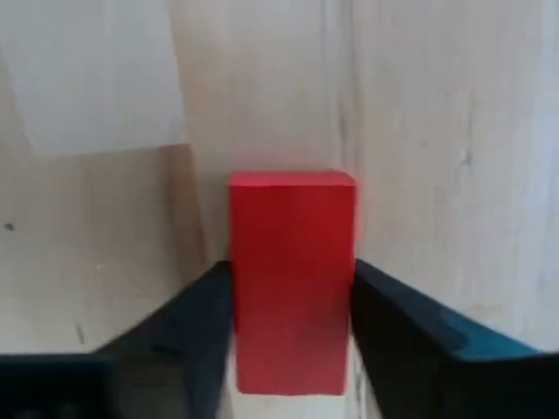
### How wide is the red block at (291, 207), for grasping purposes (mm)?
27

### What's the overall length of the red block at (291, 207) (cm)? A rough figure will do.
6

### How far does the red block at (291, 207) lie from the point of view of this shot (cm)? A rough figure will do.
8

